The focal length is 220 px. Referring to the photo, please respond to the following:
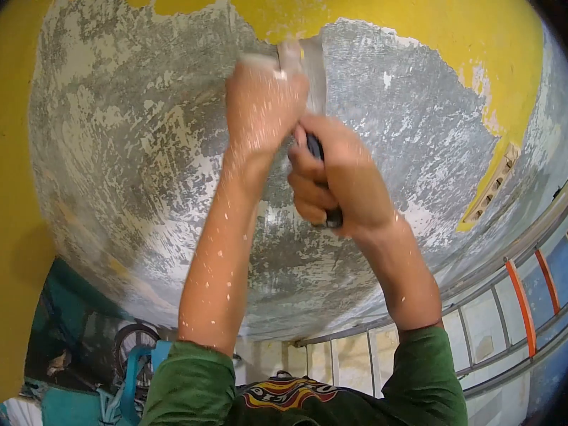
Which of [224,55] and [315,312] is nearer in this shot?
[224,55]

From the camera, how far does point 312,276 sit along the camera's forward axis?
585mm

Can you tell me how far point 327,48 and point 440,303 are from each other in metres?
0.365

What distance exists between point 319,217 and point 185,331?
0.640ft

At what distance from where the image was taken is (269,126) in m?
0.163

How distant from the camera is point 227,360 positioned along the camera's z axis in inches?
8.37

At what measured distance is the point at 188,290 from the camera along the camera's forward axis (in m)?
0.207

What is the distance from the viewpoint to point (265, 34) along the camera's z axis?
179 millimetres

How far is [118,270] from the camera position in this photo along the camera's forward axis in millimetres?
594

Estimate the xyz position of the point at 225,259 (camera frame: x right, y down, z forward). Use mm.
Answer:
(-53, 43, 191)

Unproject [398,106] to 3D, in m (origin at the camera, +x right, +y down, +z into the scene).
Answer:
(0.157, -0.143, 0.241)

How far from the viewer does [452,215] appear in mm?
414

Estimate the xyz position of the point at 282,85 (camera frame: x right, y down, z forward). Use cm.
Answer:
(0.0, -10.4, 15.7)

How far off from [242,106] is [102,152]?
0.294 m

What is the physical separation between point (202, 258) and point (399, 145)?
305 millimetres

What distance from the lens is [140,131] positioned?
0.251 meters

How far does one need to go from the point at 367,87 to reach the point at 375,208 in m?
0.169

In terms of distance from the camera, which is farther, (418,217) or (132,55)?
(418,217)

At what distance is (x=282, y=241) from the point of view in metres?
0.457

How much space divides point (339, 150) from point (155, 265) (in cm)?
59.6

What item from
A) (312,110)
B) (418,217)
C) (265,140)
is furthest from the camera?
(418,217)

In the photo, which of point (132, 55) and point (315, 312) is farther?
point (315, 312)

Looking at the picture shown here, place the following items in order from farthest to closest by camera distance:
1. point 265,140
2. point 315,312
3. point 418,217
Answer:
point 315,312 > point 418,217 > point 265,140
